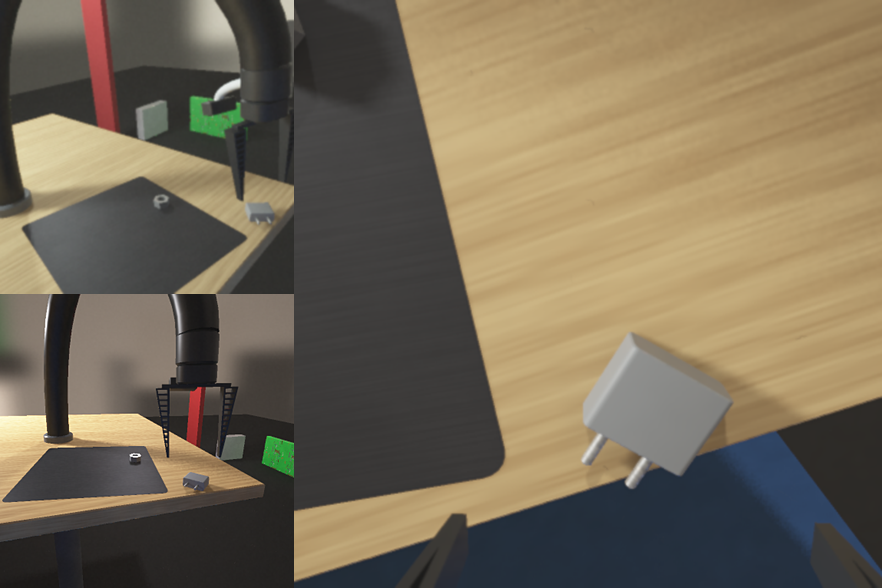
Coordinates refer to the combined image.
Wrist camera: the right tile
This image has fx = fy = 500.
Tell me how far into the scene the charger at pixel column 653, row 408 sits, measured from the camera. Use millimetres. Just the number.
169
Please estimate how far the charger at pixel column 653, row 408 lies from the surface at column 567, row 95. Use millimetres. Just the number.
107
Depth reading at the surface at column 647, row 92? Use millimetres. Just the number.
163
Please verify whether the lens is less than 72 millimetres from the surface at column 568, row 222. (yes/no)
no
